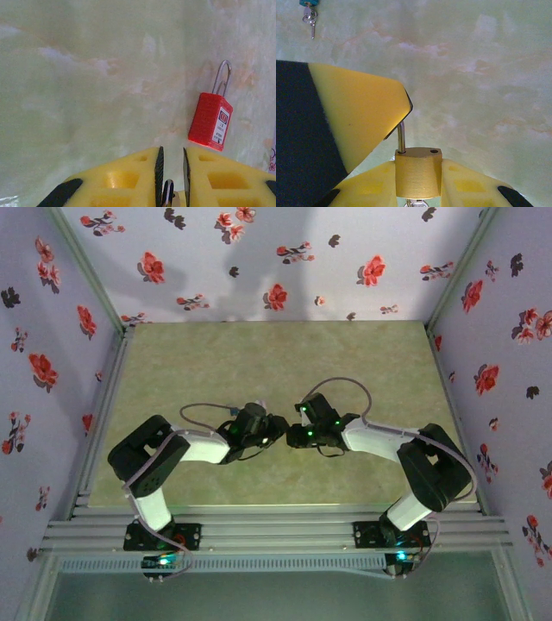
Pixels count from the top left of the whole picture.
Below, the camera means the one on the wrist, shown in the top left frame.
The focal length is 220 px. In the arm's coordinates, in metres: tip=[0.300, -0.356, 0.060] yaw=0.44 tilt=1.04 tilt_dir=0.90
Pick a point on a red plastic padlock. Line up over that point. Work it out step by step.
Red plastic padlock: at (211, 120)
Spot straight below the gripper: (107, 124)
Error right in the picture: about 0.095 m
Error up in the picture: about -0.019 m
Picture right, in the arm's axes = (cos(yaw), sin(yaw)) = (cos(0.44), sin(0.44)) = (0.905, 0.426)
Picture up, in the arm's axes = (-sin(yaw), cos(yaw)) = (-0.426, 0.905)
Move = error right * picture right + error up * picture up = 0.095 * (0.905, 0.426) + (-0.019) * (-0.426, 0.905) = (0.094, 0.023) m
Target = tip + move = (0.300, -0.356) + (0.094, 0.023) = (0.394, -0.333) m
Length of the move = sqrt(0.094^2 + 0.023^2) = 0.097 m
Already lined up (within 0.02 m)? 0.097 >= 0.02, so no
